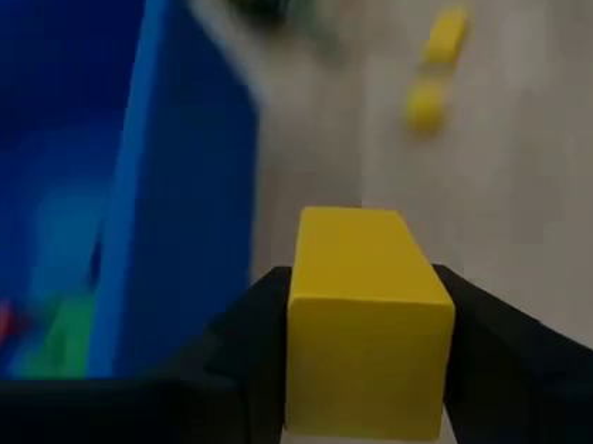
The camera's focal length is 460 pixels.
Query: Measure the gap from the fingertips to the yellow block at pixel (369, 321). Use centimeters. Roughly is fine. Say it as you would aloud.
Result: three centimetres
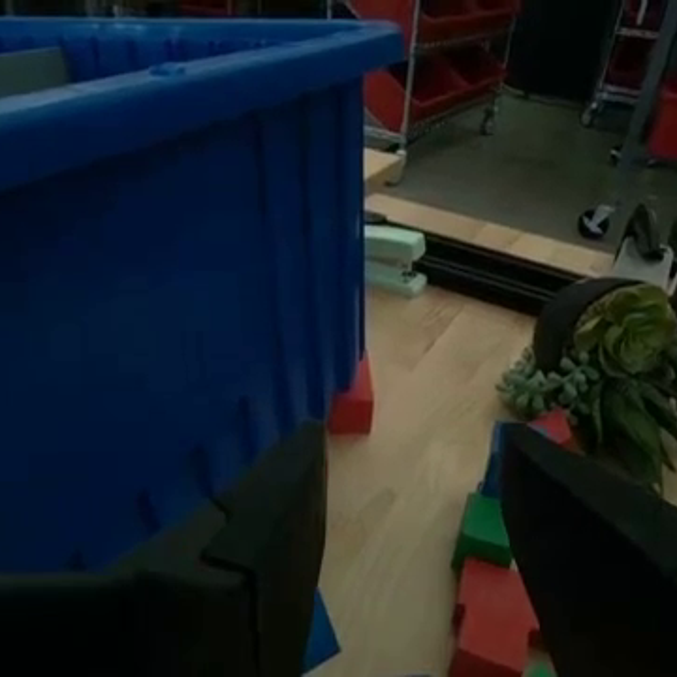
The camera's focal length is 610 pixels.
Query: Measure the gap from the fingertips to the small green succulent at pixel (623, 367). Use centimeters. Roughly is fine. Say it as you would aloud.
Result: thirty-two centimetres
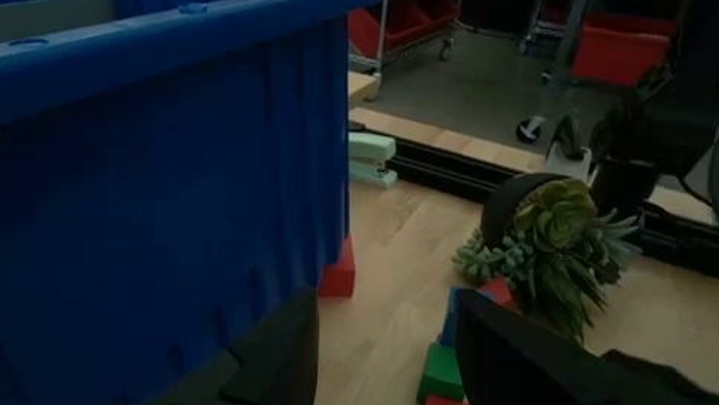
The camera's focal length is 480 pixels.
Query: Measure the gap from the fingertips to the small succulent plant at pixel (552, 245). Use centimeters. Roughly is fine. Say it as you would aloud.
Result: thirty-two centimetres
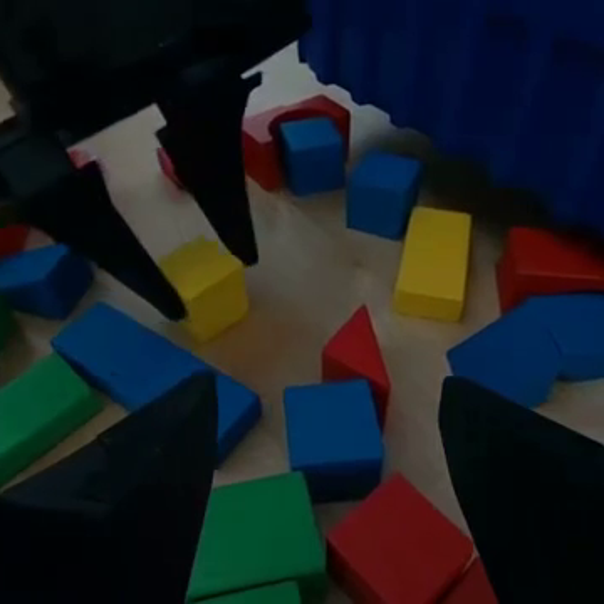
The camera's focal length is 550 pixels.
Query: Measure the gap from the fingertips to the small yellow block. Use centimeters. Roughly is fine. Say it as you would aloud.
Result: thirteen centimetres
